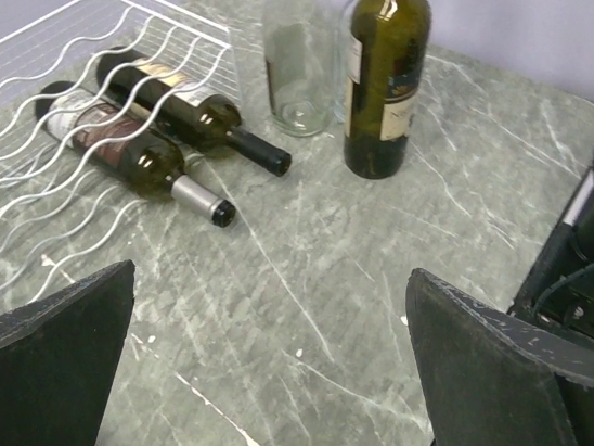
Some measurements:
(1) Which one is closer to the fingertips here, the wine bottle at 389,23 or the dark bottle at 198,115?
Solution: The hand is nearer to either the wine bottle at 389,23 or the dark bottle at 198,115, and that one is the wine bottle.
